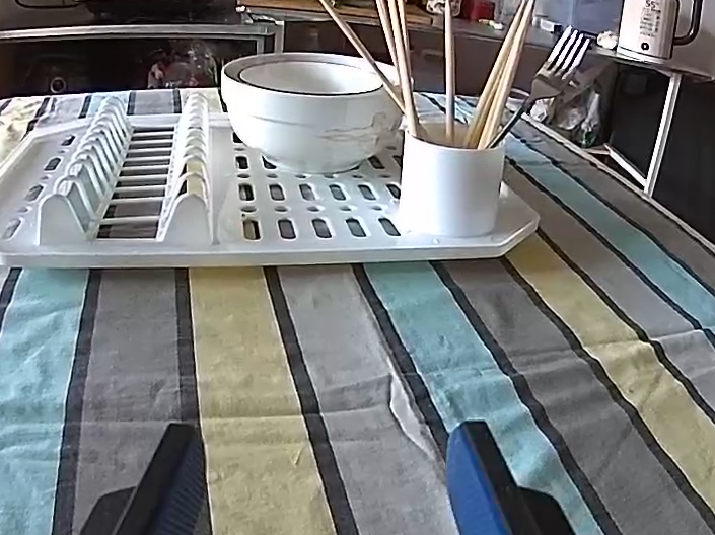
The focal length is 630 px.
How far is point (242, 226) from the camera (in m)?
0.403
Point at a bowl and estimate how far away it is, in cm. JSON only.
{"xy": [317, 111], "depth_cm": 42.9}
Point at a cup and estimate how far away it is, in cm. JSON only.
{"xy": [446, 185], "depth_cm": 38.2}
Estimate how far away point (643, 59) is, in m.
1.297
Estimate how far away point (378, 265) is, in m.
0.376
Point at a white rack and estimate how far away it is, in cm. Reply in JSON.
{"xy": [115, 199], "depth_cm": 43.1}
